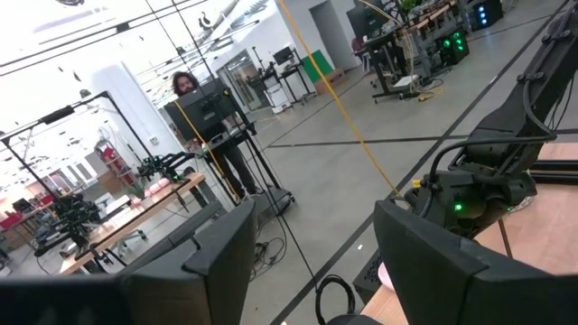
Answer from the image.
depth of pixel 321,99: 6.629 m
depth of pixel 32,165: 2.572 m
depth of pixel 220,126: 2.832 m
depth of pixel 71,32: 2.872 m
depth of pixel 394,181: 2.646 m
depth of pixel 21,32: 2.680 m
